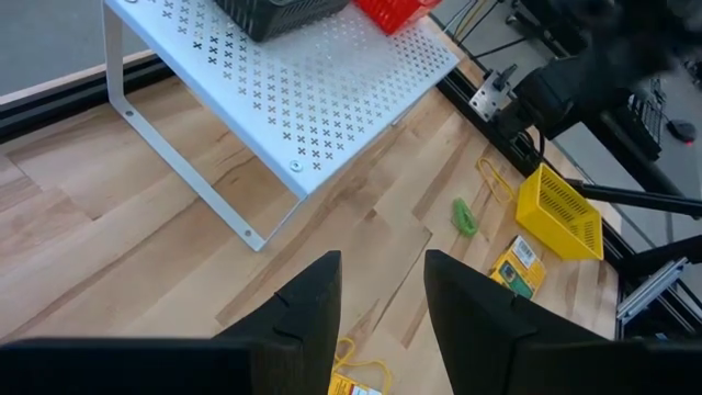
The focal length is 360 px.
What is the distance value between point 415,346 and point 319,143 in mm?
258

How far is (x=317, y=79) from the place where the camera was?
311 mm

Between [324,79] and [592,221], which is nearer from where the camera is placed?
[324,79]

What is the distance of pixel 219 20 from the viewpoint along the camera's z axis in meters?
0.285

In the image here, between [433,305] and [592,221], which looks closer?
[433,305]

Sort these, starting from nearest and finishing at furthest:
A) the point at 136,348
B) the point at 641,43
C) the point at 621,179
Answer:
the point at 136,348 → the point at 641,43 → the point at 621,179

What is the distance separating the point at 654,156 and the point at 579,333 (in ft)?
3.455

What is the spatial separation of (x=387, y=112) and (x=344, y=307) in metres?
0.206

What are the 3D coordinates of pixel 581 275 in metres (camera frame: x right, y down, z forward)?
(0.400, 0.131, 0.618)

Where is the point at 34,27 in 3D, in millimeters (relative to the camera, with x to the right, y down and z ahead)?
(-1091, -591, 1204)

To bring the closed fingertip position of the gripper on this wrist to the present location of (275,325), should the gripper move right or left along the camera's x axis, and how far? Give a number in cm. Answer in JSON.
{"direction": "left", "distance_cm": 2.4}

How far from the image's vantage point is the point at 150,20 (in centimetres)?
25.4

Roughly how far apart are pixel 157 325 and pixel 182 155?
0.169 meters

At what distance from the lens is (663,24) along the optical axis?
33.9cm

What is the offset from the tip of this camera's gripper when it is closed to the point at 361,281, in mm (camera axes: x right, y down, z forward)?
(-2, 72, 293)

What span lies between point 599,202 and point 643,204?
16.8cm

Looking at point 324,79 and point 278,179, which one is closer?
point 324,79

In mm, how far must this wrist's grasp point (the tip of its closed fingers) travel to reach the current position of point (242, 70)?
226

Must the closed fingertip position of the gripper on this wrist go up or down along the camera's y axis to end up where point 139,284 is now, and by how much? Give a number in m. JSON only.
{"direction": "down", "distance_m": 0.052}

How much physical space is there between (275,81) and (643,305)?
0.715m

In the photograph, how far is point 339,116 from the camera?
0.303m

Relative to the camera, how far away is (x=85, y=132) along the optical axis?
330 millimetres

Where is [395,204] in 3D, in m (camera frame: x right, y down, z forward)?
(0.056, 0.005, 0.481)

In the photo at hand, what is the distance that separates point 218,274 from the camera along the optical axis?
332 millimetres

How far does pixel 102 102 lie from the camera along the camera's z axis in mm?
347

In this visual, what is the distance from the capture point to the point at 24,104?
302 millimetres

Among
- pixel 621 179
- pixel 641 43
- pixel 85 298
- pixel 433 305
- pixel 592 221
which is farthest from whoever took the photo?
pixel 621 179
